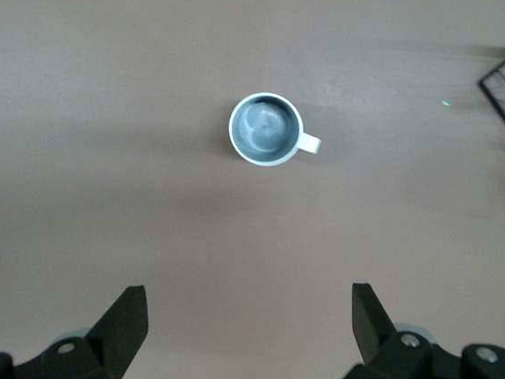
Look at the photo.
remaining gripper advance to the cup	31.8cm.
shift to point the gripper at the cup	0.4cm to the right, 7.7cm up.
